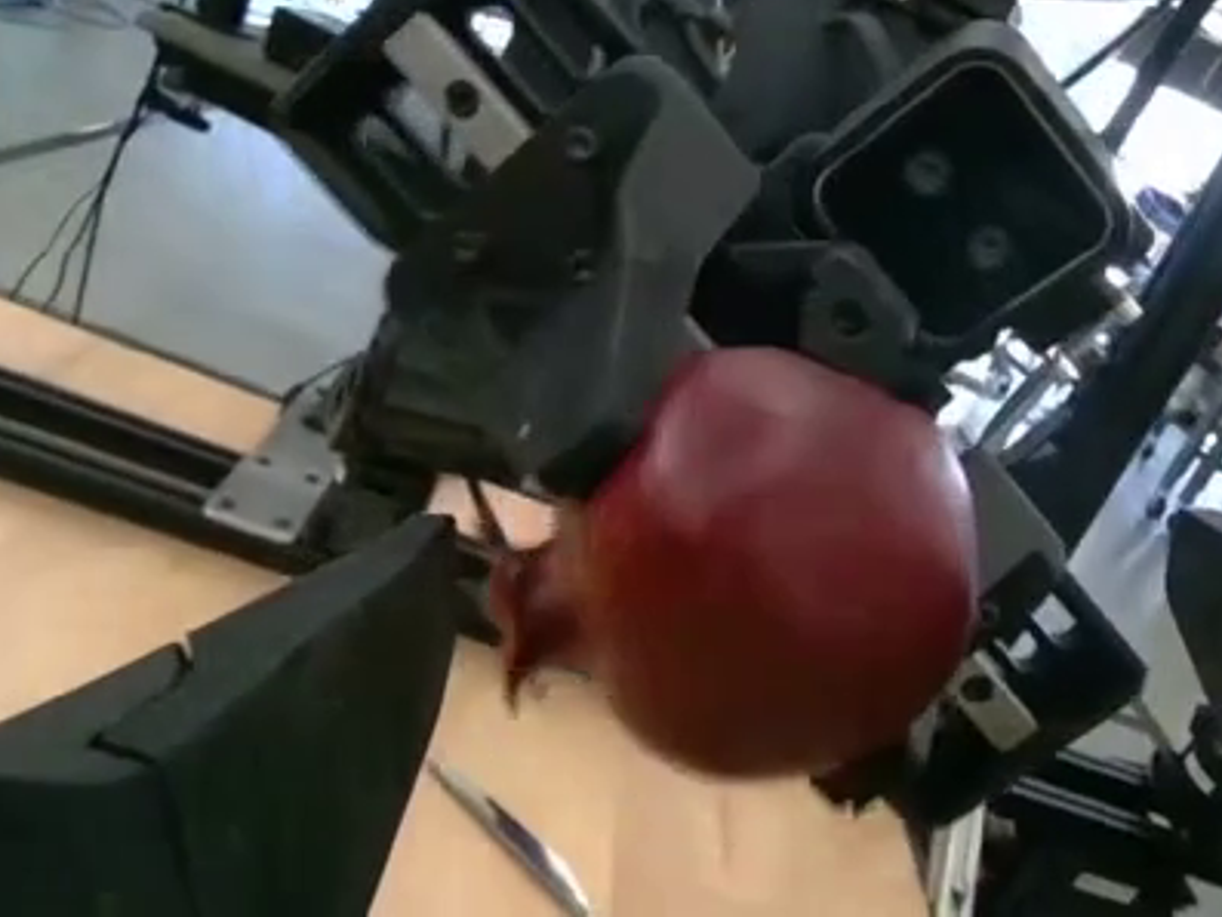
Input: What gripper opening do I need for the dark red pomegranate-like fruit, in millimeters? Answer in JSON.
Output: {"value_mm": 40}
